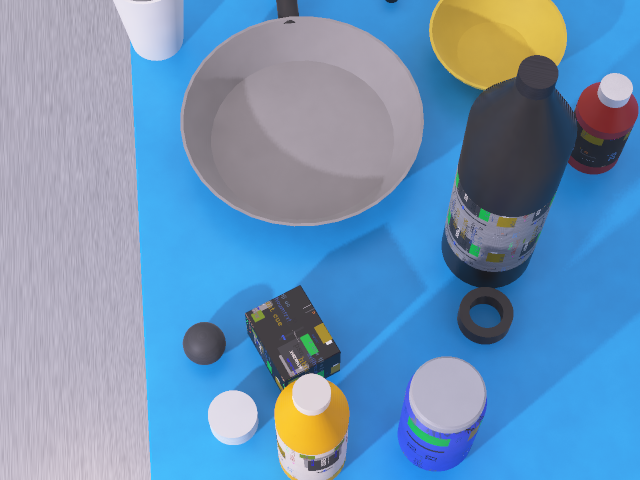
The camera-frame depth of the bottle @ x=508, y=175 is 0.976 metres.
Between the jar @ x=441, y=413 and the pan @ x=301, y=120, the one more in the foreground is the jar.
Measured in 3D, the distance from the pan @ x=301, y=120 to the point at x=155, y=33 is 0.171 metres.
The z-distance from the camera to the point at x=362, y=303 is 1.172 metres.
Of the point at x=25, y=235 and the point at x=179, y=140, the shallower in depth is the point at x=179, y=140.
